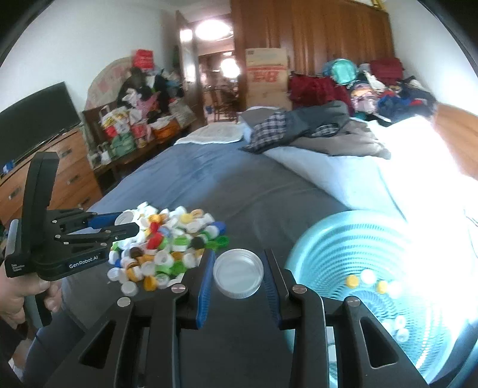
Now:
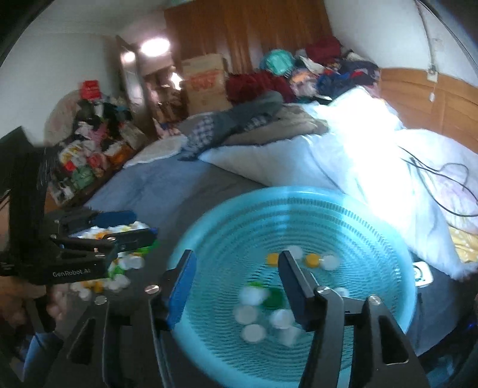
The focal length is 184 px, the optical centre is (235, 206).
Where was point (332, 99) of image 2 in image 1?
[392, 122]
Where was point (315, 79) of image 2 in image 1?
[376, 97]
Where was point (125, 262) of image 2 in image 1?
[190, 258]
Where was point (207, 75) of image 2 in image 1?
[270, 68]
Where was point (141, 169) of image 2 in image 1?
[196, 150]
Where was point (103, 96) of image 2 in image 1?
[156, 68]
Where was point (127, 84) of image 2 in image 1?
[183, 60]
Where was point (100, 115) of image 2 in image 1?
[151, 86]
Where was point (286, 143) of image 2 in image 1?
[357, 160]
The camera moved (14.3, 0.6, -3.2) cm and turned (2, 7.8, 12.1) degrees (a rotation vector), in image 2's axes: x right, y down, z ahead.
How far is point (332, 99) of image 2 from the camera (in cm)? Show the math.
Same point in image 1: (392, 122)
Lens distortion: too large to triangulate
Depth by eye ≈ 109.5 cm
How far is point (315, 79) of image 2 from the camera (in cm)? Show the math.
Same point in image 1: (376, 97)
Lens distortion: too large to triangulate
Depth by eye ≈ 125.4 cm
